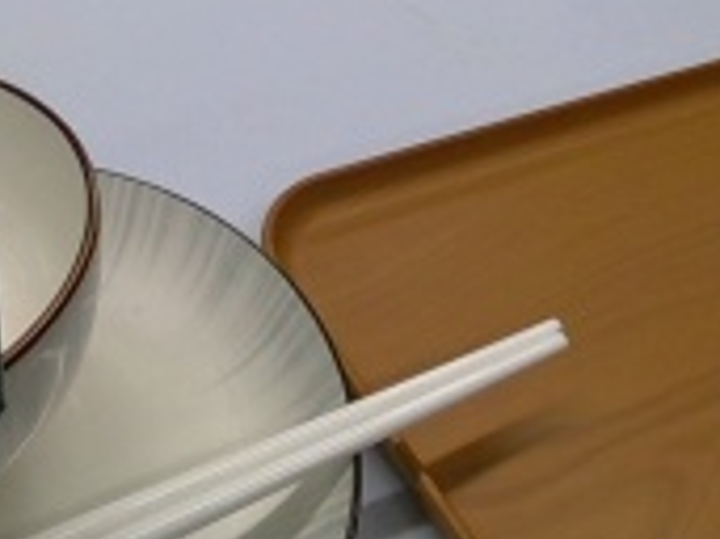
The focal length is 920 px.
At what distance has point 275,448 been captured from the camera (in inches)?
7.49

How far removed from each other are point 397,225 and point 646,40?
0.18 meters

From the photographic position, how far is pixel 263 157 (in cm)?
31.0

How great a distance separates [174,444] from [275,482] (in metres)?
0.04

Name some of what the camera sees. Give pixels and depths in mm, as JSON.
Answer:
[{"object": "chopsticks", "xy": [326, 435], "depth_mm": 196}]

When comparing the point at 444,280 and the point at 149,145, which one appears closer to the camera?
the point at 444,280

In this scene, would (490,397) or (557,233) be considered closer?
(490,397)

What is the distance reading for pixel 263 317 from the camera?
23.2cm

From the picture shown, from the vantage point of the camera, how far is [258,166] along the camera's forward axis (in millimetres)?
306

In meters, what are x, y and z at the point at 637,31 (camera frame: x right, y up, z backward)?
(0.121, 0.105, -0.408)

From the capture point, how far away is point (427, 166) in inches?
12.15

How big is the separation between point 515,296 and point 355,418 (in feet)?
0.31

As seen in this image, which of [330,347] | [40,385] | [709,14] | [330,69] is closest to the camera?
[40,385]

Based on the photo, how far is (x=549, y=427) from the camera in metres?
0.24

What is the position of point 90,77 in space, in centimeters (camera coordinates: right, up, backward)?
(-10.1, 7.2, -33.0)

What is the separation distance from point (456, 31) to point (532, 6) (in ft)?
0.15

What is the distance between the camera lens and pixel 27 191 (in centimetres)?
20.1

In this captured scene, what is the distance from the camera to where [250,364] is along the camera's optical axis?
0.23m
